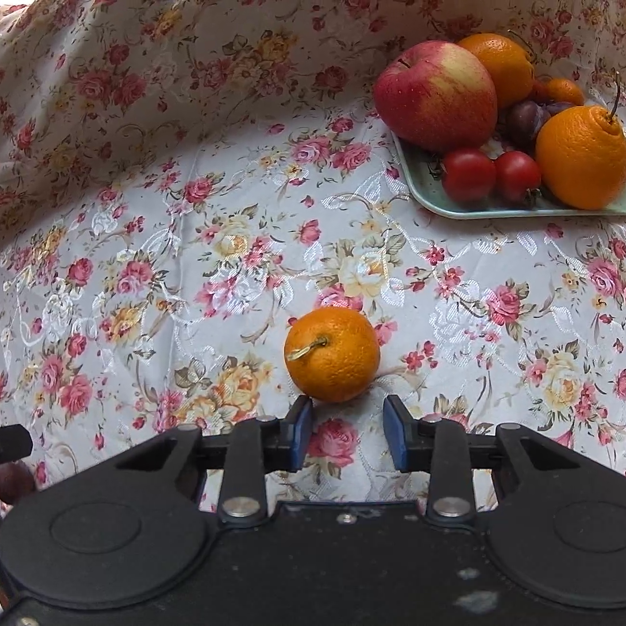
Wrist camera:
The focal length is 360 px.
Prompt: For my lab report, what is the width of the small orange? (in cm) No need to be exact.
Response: 4

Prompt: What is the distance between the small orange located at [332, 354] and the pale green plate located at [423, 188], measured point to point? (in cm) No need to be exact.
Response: 13

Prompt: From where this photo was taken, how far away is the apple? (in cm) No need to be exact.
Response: 16

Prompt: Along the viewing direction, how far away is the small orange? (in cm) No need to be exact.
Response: 13

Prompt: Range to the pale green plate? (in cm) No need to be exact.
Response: 21

